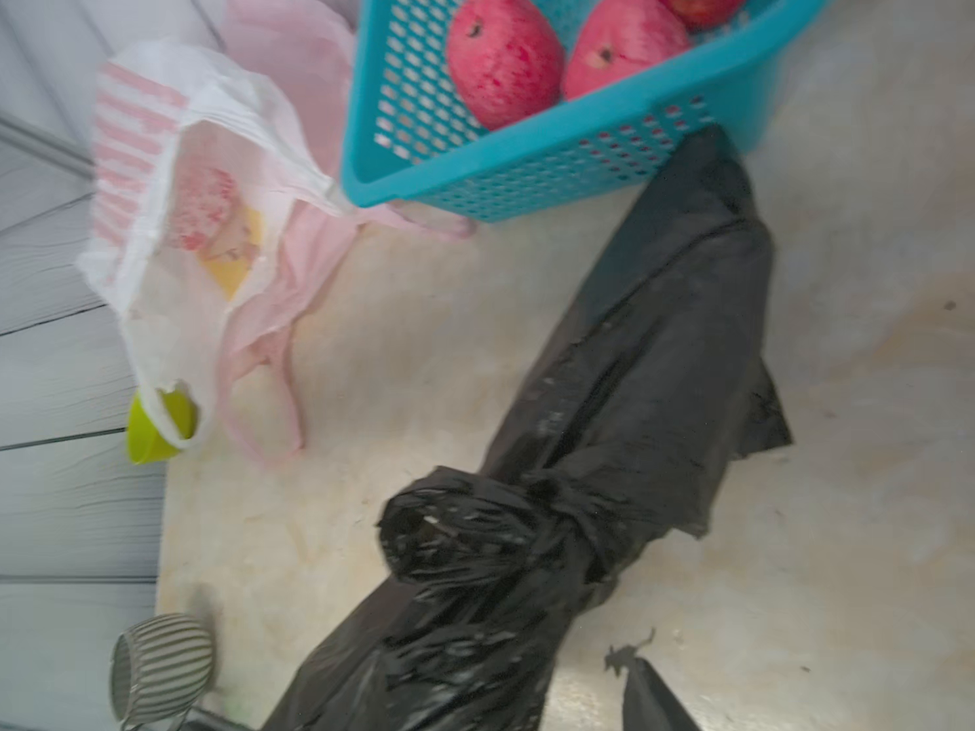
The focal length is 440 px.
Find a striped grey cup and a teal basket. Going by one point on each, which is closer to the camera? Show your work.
Striped grey cup: at (164, 650), depth ≈ 45.4 cm
Teal basket: at (622, 143), depth ≈ 20.8 cm
Comparison: 20.8 < 45.4
Closer to the camera: teal basket
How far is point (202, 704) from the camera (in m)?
0.505
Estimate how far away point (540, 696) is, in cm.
15.5
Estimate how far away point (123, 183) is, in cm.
42.2
